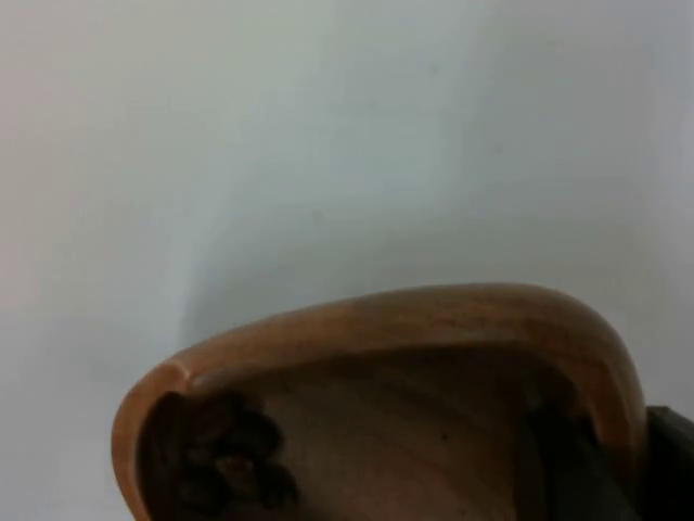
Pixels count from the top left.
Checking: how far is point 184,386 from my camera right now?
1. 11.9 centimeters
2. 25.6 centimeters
1
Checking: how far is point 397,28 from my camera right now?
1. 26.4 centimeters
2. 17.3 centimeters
2
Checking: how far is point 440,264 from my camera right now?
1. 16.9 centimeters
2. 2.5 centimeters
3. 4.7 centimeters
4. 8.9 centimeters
1
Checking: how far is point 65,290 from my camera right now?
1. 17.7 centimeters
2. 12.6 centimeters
1
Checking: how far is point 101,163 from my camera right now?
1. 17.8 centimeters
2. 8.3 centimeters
1
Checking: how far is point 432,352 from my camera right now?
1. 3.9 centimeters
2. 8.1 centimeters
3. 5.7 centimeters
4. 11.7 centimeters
4
